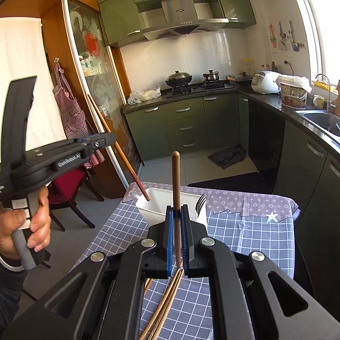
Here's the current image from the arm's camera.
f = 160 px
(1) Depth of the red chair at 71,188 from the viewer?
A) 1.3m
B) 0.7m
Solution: A
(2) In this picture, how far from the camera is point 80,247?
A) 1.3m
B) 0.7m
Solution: A
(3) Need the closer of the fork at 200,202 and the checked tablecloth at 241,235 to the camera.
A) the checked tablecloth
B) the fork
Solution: B
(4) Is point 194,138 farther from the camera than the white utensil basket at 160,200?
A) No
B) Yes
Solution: B
